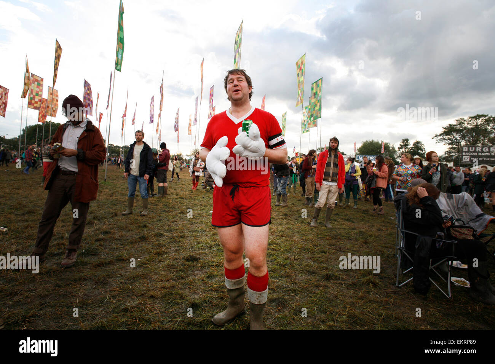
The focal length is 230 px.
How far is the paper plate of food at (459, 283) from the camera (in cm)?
319.1
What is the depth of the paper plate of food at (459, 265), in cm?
376.3
